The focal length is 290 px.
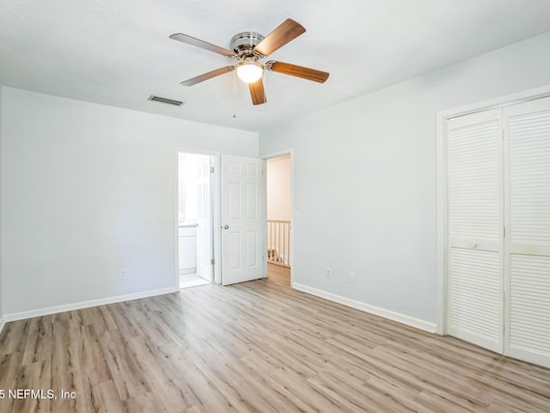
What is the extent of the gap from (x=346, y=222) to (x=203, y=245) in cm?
269

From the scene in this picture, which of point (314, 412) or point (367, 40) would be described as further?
point (367, 40)

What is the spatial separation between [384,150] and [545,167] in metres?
1.42

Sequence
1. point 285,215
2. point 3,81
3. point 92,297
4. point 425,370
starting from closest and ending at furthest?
point 425,370 < point 3,81 < point 92,297 < point 285,215

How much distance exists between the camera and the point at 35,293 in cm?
341

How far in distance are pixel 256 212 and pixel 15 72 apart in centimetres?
349

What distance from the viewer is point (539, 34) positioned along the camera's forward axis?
7.39 ft

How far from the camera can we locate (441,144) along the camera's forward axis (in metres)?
2.85

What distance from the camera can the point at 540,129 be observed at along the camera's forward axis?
7.53 feet

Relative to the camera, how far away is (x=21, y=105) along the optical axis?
3361 millimetres

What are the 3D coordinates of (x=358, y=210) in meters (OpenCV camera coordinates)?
(1.04, 0.05, 3.61)

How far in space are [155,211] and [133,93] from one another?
161cm

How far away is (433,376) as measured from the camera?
7.08ft

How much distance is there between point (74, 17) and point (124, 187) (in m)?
2.30

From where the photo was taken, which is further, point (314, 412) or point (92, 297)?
point (92, 297)

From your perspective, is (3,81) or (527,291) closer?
(527,291)

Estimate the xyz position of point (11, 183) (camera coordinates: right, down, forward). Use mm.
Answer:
(-2961, -260, 3301)

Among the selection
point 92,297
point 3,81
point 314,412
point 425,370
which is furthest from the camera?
point 92,297

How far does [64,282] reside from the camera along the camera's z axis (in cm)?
359

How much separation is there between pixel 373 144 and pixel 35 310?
441 centimetres

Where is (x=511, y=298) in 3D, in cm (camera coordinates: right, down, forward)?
(201, 78, 245)

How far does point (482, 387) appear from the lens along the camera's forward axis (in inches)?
80.0

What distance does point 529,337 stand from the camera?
235cm
